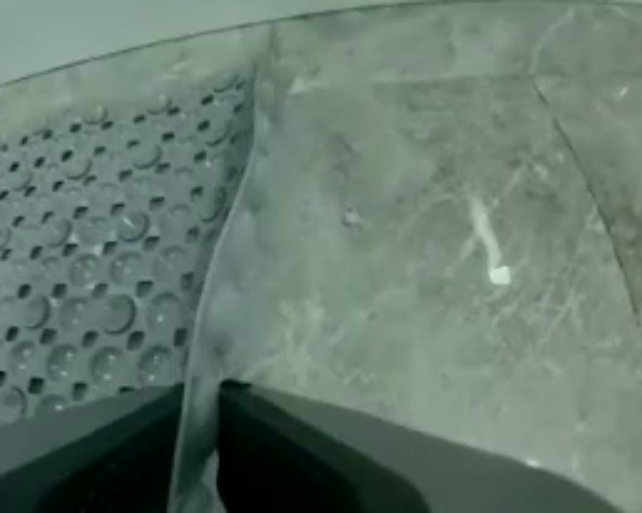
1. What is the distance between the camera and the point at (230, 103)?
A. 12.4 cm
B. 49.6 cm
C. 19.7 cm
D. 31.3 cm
C. 19.7 cm
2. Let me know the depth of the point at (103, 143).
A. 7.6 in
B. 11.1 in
A. 7.6 in
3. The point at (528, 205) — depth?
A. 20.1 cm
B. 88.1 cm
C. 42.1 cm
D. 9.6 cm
A. 20.1 cm
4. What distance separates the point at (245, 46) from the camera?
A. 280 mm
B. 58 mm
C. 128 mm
A. 280 mm
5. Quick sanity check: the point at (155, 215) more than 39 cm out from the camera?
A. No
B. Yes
A. No
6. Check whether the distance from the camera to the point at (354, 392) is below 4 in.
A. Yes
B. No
B. No
